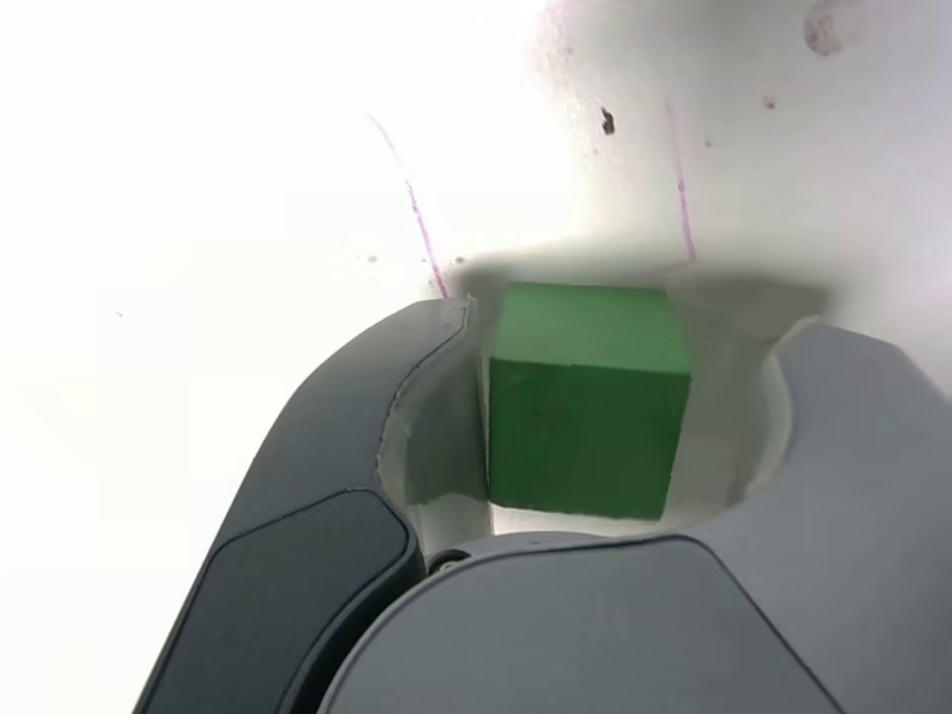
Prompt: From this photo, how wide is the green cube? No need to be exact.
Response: 0.04 m

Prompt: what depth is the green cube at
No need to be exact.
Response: 0.11 m

